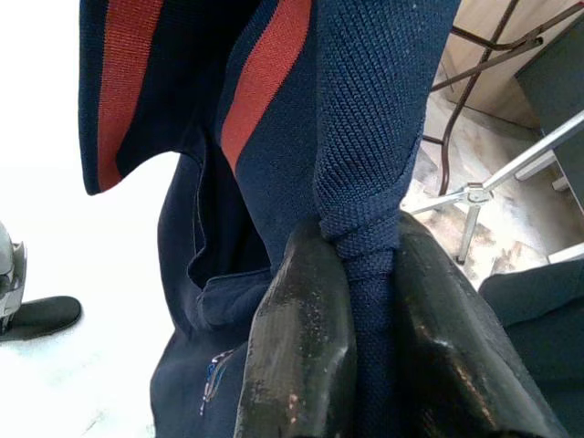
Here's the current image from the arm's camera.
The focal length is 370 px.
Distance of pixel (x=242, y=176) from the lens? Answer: ~13.8 cm
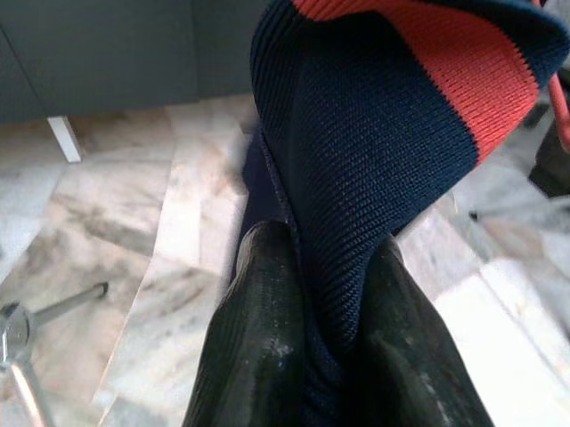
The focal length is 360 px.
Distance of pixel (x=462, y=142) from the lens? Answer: ~6.3 cm
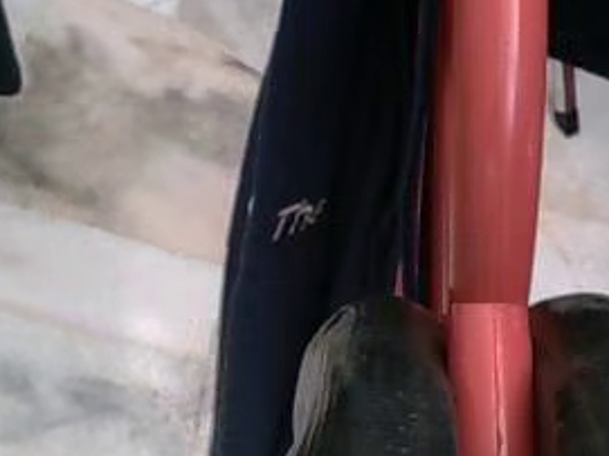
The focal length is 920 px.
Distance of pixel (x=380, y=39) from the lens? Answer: ~13.7 cm
